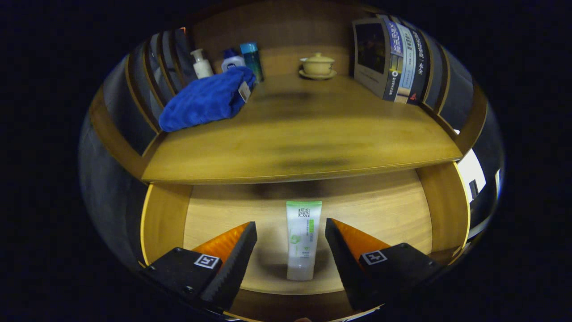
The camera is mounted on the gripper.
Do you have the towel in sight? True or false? true
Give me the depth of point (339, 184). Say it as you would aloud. twenty-five centimetres
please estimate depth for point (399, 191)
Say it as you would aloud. twenty-two centimetres
